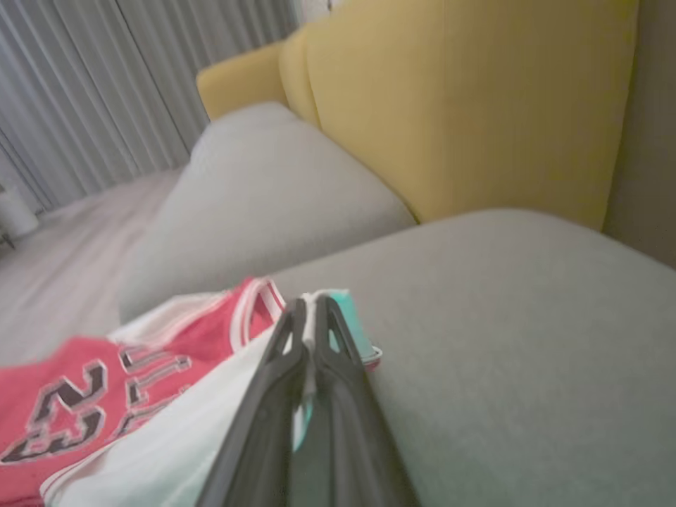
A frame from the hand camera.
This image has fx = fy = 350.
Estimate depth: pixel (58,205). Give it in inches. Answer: About 131.0 in
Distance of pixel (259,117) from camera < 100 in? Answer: Yes
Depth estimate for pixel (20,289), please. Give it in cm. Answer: About 166.2 cm
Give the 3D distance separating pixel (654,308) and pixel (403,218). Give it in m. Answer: About 0.382 m
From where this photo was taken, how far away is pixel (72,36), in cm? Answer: About 282.5 cm
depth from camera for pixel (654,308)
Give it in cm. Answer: About 27.2 cm
